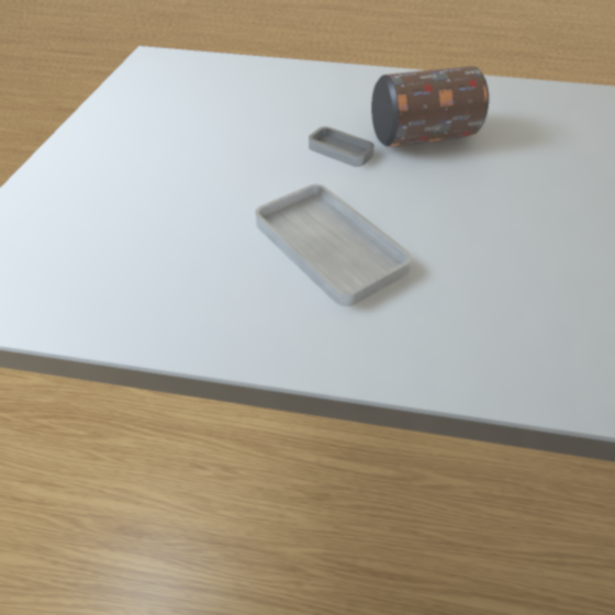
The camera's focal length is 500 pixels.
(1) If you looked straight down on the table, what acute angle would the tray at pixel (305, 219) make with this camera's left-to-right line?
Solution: 53°
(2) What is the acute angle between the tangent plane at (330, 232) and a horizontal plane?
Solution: 0°
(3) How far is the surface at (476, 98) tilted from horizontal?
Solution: 57°
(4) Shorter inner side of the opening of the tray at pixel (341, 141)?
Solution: 28 millimeters
